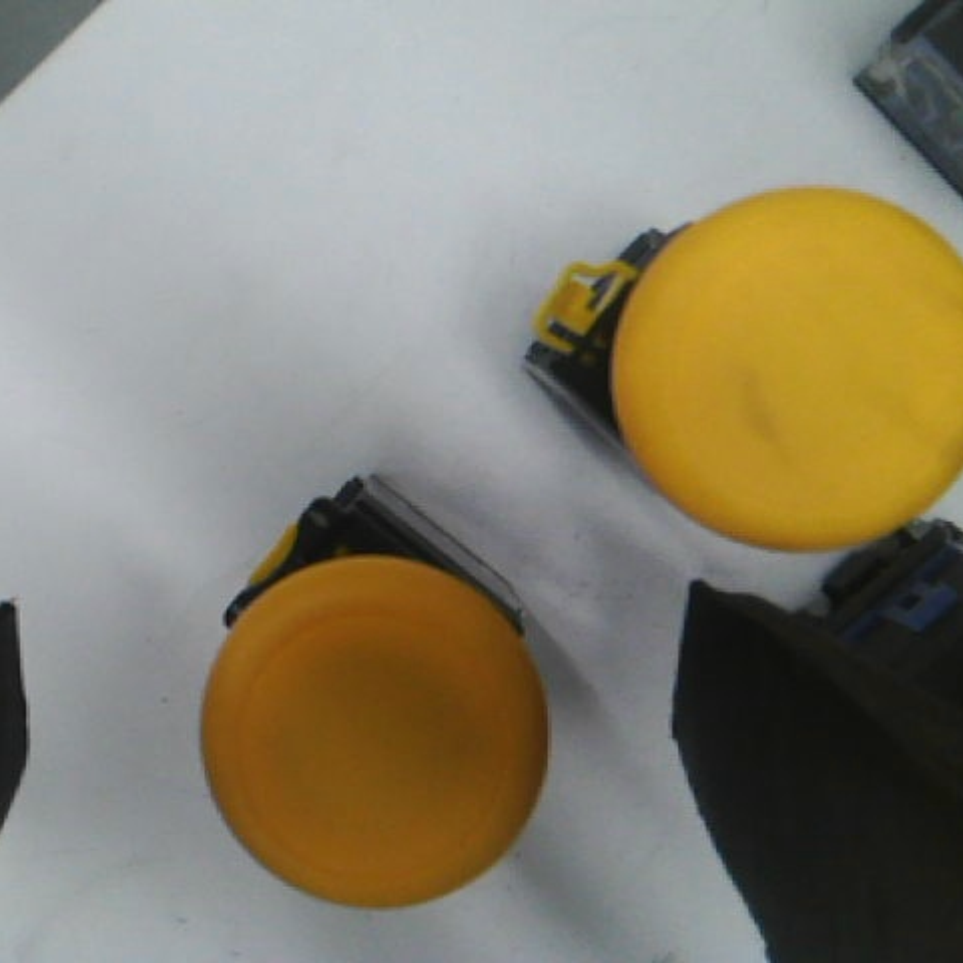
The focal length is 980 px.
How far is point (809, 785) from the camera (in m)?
0.08
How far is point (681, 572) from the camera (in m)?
0.18
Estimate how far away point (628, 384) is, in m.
0.11
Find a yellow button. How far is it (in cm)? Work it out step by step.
Pixel: (376, 733)
Edges: (375, 556), (375, 905)
Size in the image = 905 - 556 = 349 px
Physical size: about 3.8 cm
Depth = focal length * physical size / size in the image = 980 * 3.8 / 349 = 10.7 cm
